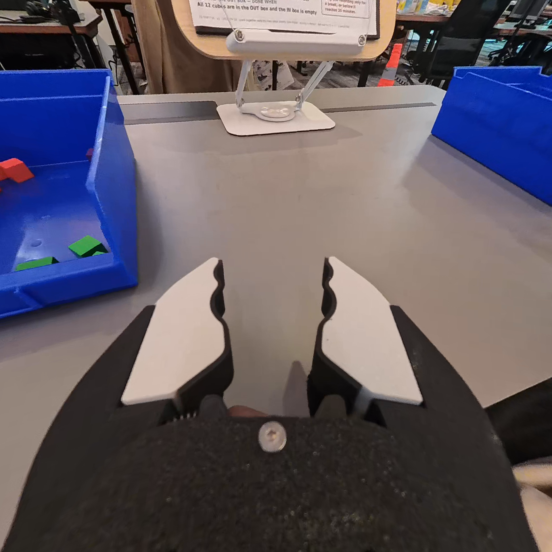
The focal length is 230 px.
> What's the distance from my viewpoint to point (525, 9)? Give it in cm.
212.6 cm
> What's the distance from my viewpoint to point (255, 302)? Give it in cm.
21.1 cm
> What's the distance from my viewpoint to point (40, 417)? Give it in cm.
14.9 cm
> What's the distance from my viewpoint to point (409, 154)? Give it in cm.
41.7 cm
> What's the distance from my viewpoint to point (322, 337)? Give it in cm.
7.7 cm
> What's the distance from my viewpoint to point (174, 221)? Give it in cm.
27.3 cm
